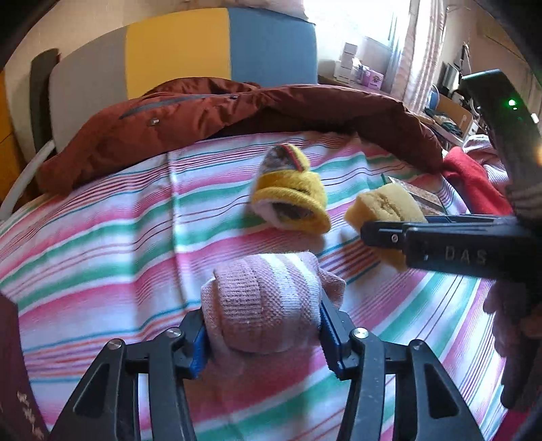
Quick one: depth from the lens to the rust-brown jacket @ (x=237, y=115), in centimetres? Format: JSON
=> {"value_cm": 25}
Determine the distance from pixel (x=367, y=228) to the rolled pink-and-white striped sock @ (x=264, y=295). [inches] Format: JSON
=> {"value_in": 4}
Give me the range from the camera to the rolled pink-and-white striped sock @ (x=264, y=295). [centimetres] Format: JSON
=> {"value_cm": 9}
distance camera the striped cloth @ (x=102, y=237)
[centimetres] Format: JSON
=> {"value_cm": 15}
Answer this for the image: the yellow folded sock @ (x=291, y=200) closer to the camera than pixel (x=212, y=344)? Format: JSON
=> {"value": false}
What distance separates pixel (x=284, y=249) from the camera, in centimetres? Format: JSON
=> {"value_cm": 15}
